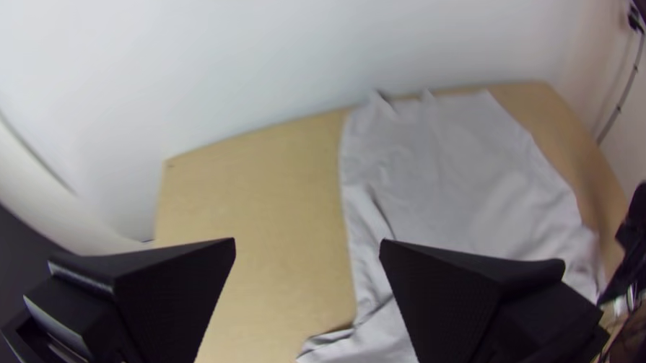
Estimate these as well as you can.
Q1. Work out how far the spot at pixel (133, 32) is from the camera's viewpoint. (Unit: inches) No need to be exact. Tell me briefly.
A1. The spot at pixel (133, 32) sits about 10 inches away.

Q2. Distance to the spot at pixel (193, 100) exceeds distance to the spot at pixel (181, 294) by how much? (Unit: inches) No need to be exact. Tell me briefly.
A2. Approximately 14 inches.

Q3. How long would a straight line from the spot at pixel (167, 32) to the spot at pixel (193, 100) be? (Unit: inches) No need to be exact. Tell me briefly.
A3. My estimate is 6 inches.

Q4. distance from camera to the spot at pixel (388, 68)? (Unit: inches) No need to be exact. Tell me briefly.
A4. About 19 inches from the camera.

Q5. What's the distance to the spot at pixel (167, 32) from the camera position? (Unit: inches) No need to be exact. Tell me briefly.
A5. About 12 inches.

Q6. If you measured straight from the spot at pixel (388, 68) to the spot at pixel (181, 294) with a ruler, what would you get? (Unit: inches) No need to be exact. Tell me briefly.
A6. I'd say 21 inches.

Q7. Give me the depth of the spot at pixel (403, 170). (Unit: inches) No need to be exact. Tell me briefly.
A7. Roughly 17 inches from the viewpoint.

